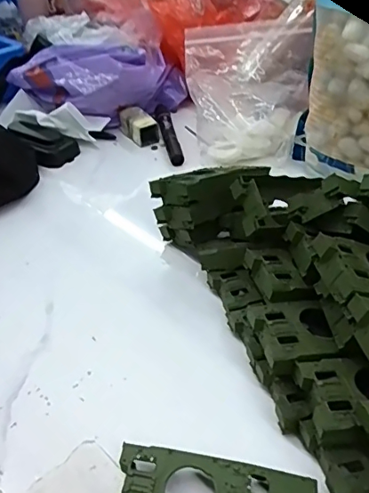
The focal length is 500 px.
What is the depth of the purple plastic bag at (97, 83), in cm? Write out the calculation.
Edge pixels: (7, 80), (187, 87)
Physical size ≈ 22.6 cm
Size in the image = √((187 − 7)² + (87 − 80)²) = 180 px
Depth = focal length × physical size / size in the image = 500 × 22.6 / 180 = 62.8 cm
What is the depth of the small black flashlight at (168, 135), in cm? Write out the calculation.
Edge pixels: (158, 105), (180, 166)
Physical size ≈ 7.8 cm
Size in the image = √((180 − 158)² + (166 − 105)²) = 65 px
Depth = focal length × physical size / size in the image = 500 × 7.8 / 65 = 60.0 cm
